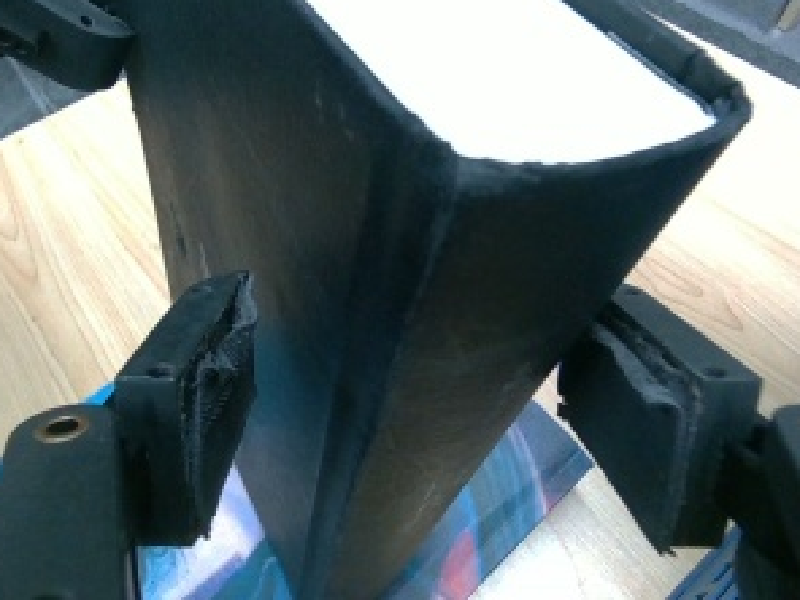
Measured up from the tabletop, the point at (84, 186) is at 0 centimetres.
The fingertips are 18 centimetres off the tabletop.
